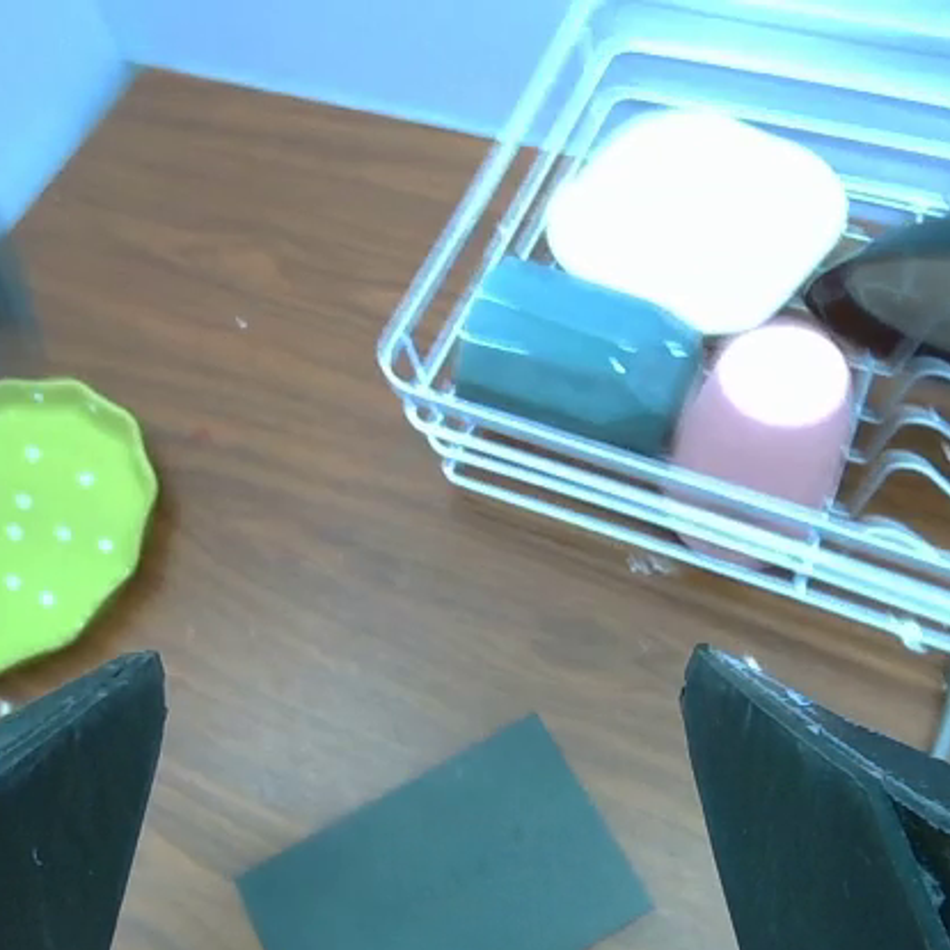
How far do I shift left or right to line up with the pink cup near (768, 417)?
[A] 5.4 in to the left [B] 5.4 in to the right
[B] 5.4 in to the right
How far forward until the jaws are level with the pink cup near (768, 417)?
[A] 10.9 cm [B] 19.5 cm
[B] 19.5 cm
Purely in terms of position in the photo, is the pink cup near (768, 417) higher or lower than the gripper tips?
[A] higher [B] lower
[A] higher
